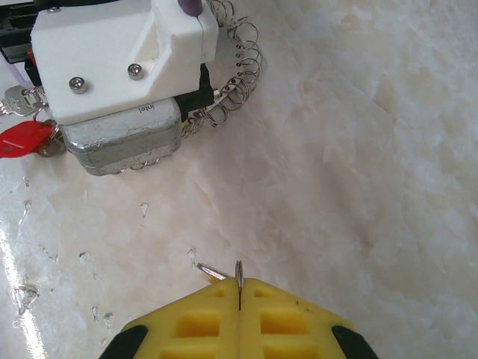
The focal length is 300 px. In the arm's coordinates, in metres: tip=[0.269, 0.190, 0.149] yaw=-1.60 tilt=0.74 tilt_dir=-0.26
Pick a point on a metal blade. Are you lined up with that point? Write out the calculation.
Metal blade: at (212, 271)
Spot straight below the gripper: (201, 275)
Offset right in the picture ≈ 0.009 m
Offset up in the picture ≈ 0.003 m
Picture right, in the arm's axes = (cos(yaw), sin(yaw)) = (cos(-1.60), sin(-1.60)) = (-0.029, -1.000)
Picture up, in the arm's axes = (-sin(yaw), cos(yaw)) = (1.000, -0.029)
Move = offset right · picture right + offset up · picture up = 0.009 · (-0.029, -1.000) + 0.003 · (1.000, -0.029) = (0.003, -0.009) m
Target = tip + move = (0.269, 0.190) + (0.003, -0.009) = (0.272, 0.181) m
Distance to move = √(0.003² + (-0.009)²) = 0.009 m
Lined up (within 0.02 m)? 0.009 < 0.02, so yes
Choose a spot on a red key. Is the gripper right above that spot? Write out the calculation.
Red key: at (22, 138)
Spot straight below the gripper: (201, 275)
Offset right in the picture ≈ -0.127 m
Offset up in the picture ≈ 0.091 m
Picture right, in the arm's axes = (cos(yaw), sin(yaw)) = (cos(-1.60), sin(-1.60)) = (-0.029, -1.000)
Picture up, in the arm's axes = (-sin(yaw), cos(yaw)) = (1.000, -0.029)
Move = offset right · picture right + offset up · picture up = -0.127 · (-0.029, -1.000) + 0.091 · (1.000, -0.029) = (0.095, 0.124) m
Target = tip + move = (0.269, 0.190) + (0.095, 0.124) = (0.364, 0.314) m
Distance to move = √(0.095² + 0.124²) = 0.156 m
Lined up (within 0.02 m)? 0.156 ≥ 0.02, so no
